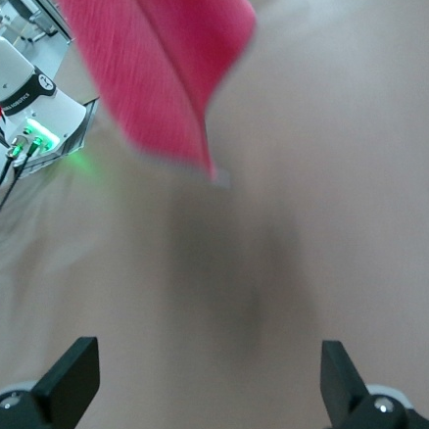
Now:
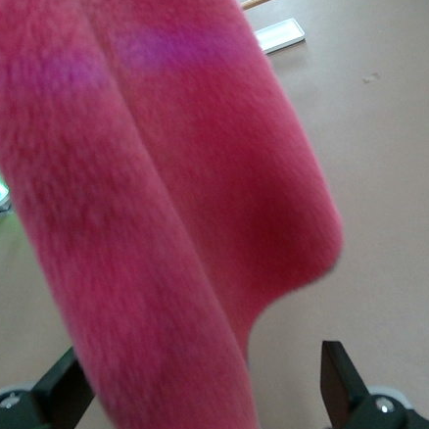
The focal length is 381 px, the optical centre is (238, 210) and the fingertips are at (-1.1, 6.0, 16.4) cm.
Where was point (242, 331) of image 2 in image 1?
[200, 109]
